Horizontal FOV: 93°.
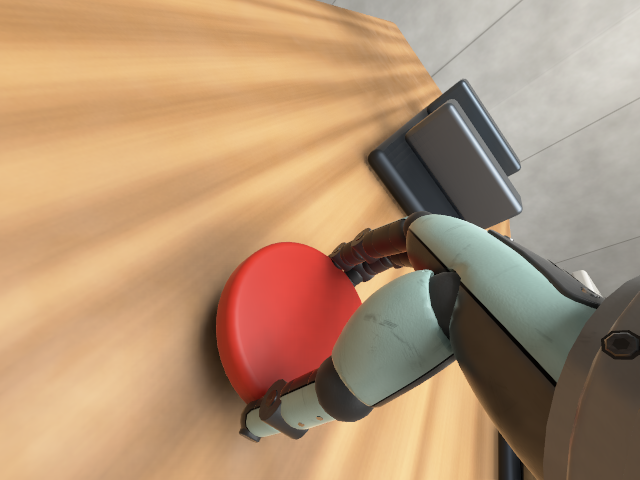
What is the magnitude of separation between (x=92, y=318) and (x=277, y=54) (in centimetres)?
29.6

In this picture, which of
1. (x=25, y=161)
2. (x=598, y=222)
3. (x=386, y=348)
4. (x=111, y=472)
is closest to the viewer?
(x=386, y=348)

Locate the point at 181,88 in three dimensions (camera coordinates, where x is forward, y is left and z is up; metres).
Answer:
(0.203, 0.092, 0.101)

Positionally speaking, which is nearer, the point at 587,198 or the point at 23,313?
the point at 23,313

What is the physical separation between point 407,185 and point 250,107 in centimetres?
18.5

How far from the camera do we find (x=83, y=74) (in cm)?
16.0

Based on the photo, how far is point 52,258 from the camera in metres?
0.119

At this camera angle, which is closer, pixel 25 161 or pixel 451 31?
pixel 25 161

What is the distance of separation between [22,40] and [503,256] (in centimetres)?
22.5

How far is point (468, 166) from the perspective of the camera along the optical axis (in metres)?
0.372

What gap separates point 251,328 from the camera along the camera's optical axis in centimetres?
12.2

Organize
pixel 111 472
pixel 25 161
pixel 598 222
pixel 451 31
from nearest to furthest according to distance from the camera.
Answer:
pixel 111 472 → pixel 25 161 → pixel 451 31 → pixel 598 222

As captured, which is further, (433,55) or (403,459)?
(433,55)

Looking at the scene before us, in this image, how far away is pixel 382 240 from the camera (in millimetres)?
134

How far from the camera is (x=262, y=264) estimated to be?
5.48 inches

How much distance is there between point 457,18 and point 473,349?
1.742 metres

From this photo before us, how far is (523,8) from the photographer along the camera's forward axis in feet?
4.095

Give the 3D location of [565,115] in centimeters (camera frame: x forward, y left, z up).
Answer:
(134.9, -109.1, 55.3)

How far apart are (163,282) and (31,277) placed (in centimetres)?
4.5

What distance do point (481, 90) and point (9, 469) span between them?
1778 mm

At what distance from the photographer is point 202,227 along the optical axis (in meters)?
0.169

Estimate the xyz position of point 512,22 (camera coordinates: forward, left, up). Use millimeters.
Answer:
(1282, -813, 918)

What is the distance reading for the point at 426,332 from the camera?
0.234 feet
